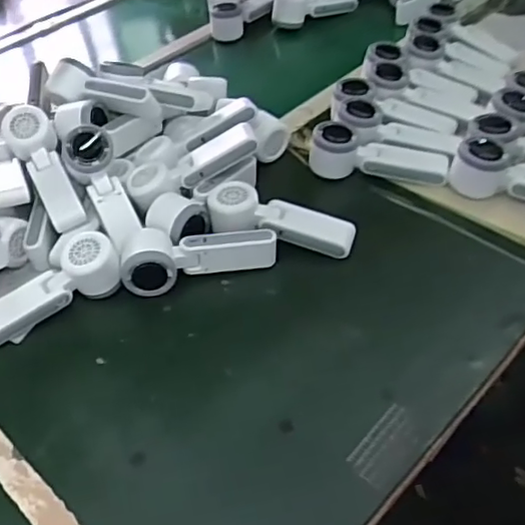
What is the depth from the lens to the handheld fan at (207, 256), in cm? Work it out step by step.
Edge pixels: (120, 262), (275, 262)
True span across the view ≈ 17.0 cm
Span in pixels = 275 - 120 = 155 px
Focal length ≈ 620 px
Depth = focal length · true span / span in pixels = 620 · 17.0 / 155 = 68.0 cm
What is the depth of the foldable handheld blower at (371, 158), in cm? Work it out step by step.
Edge pixels: (309, 150), (448, 158)
True span across the view ≈ 17.4 cm
Span in pixels = √((448 - 309)² + (158 - 150)²) = 139 px
Depth = focal length · true span / span in pixels = 620 · 17.4 / 139 = 77.6 cm
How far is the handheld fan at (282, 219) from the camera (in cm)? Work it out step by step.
Edge pixels: (206, 201), (355, 233)
True span across the view ≈ 17.5 cm
Span in pixels = √((355 - 206)² + (233 - 201)²) = 152 px
Depth = focal length · true span / span in pixels = 620 · 17.5 / 152 = 71.4 cm
